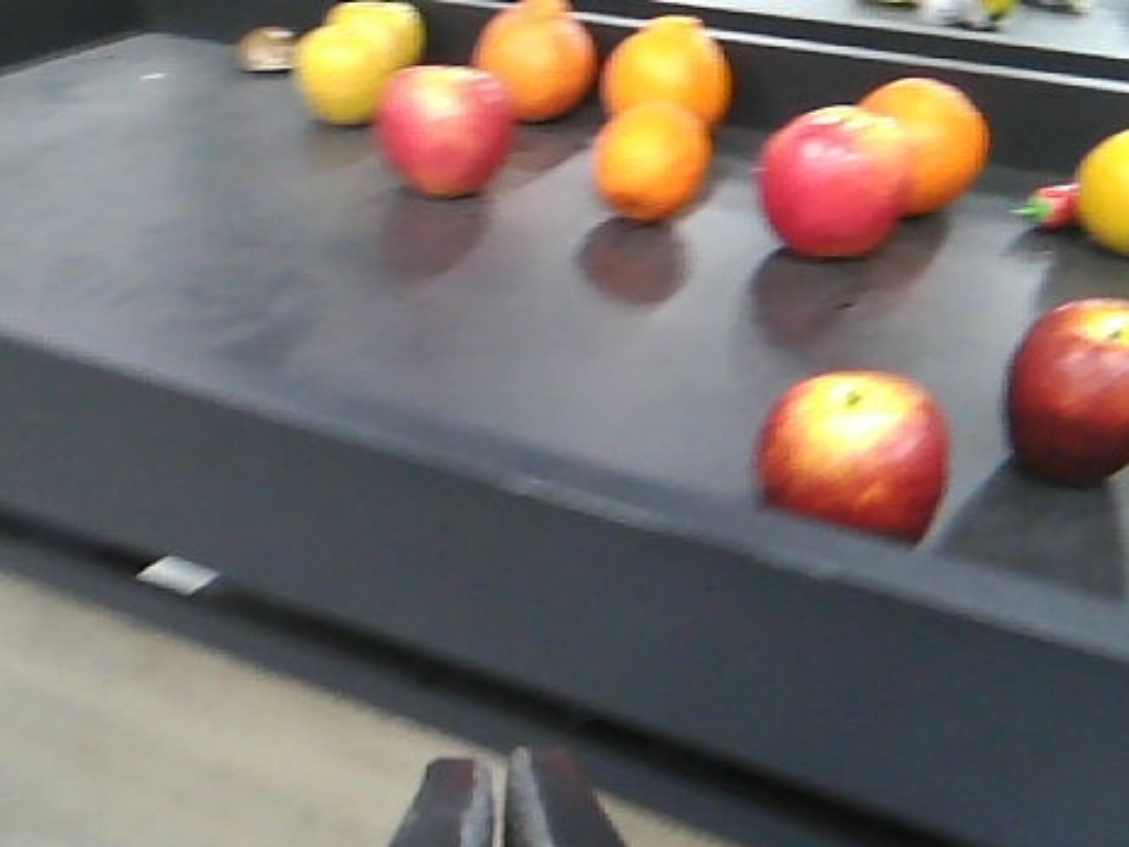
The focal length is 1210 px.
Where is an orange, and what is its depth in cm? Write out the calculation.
Pixel: (947, 133)
Edges: (908, 79), (958, 193)
Size in pixels = √((958 − 908)² + (193 − 79)²) = 124 px
Physical size ≈ 8.5 cm
Distance = focal length × physical size ÷ size in pixels = 1210 × 8.5 ÷ 124 = 82.9 cm
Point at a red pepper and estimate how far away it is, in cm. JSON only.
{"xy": [1049, 208], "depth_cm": 83.3}
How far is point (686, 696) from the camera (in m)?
0.462
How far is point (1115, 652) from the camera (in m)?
0.370
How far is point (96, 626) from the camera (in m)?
0.737
